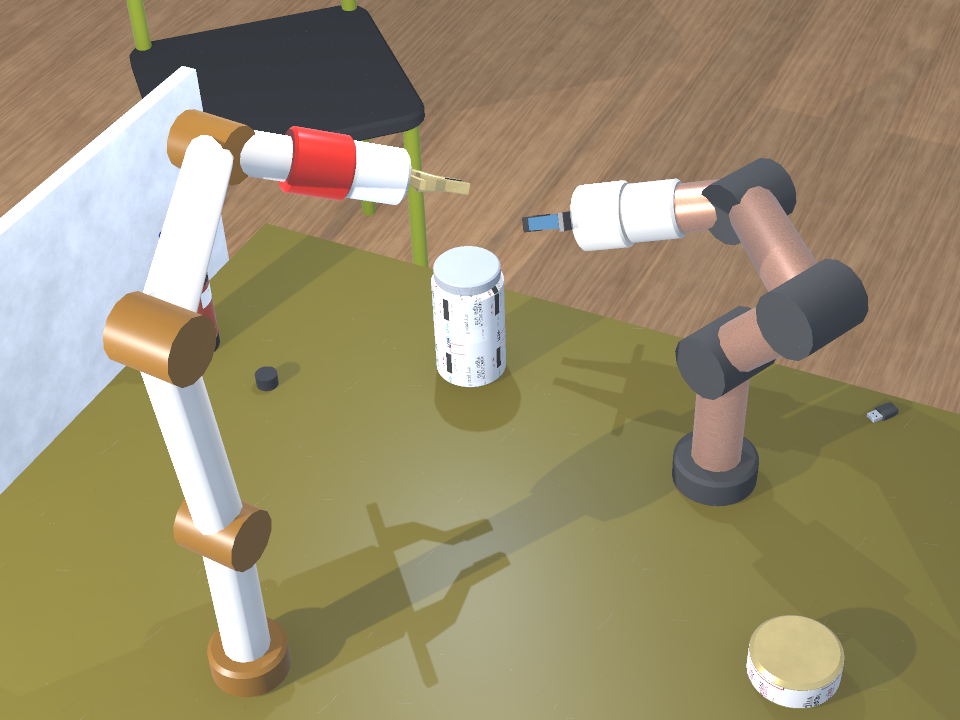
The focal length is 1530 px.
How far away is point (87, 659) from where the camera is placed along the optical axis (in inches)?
56.78

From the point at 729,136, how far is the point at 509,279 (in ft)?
2.22

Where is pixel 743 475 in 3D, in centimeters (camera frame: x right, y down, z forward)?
(26.6, 11.7, 154.8)

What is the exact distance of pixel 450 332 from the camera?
1660 mm

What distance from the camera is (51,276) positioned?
1717mm

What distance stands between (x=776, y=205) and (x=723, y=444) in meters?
0.24

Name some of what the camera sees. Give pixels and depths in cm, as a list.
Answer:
- can (795,661): 137.1 cm
- cap (266,378): 171.2 cm

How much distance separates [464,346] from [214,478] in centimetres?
49.1

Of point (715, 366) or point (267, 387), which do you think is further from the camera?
point (267, 387)

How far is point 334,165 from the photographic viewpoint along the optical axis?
142.0cm

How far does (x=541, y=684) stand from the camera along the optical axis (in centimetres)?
140.4

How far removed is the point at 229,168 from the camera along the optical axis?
136.4cm

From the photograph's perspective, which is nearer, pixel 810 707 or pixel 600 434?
pixel 810 707

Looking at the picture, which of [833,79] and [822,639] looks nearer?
[822,639]

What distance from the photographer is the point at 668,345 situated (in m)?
1.76

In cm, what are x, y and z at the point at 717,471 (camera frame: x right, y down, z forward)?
(24.1, 11.3, 155.3)

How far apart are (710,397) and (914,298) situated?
1.51 metres

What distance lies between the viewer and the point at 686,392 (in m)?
1.70
